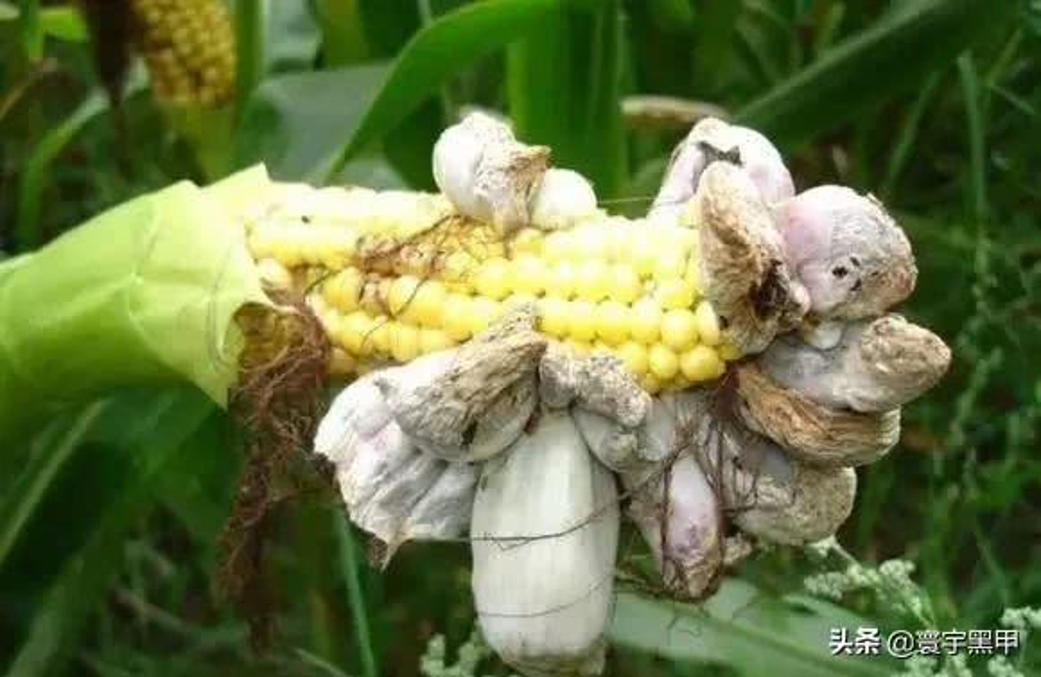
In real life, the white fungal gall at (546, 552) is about 3 inches long.
